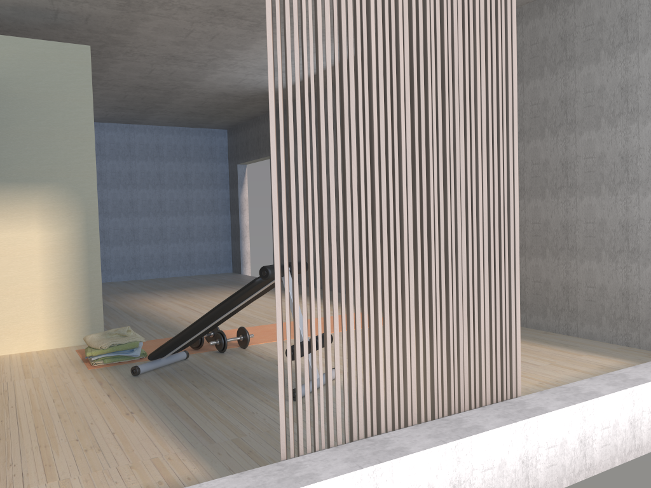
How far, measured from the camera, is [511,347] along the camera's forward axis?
231cm

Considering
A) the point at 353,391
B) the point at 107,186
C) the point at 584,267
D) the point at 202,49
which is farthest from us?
the point at 107,186

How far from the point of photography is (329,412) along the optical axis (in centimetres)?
186

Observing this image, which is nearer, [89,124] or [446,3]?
[446,3]

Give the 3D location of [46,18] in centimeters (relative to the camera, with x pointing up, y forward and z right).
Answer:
(191, 477, -236)

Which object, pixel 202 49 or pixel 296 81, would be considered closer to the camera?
pixel 296 81

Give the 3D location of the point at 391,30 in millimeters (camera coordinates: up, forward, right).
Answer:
(742, 1955, 230)

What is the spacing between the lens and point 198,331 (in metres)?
3.68

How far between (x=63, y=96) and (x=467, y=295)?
154 inches

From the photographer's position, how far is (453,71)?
6.95ft

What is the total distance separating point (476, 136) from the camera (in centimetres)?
218

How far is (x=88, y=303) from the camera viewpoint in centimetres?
478

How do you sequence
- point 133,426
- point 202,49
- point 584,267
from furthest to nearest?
point 202,49 > point 584,267 > point 133,426

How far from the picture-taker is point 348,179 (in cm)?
188

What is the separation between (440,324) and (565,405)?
0.58 m

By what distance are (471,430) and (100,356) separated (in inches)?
117

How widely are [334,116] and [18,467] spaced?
5926 mm

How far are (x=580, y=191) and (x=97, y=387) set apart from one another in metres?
3.77

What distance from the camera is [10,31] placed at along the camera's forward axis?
5056mm

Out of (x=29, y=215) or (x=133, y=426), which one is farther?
(x=29, y=215)

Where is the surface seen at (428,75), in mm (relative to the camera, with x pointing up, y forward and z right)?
(610, 2037, 371)

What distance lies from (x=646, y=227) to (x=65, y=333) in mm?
4573

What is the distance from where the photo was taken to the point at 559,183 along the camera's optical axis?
4574 mm
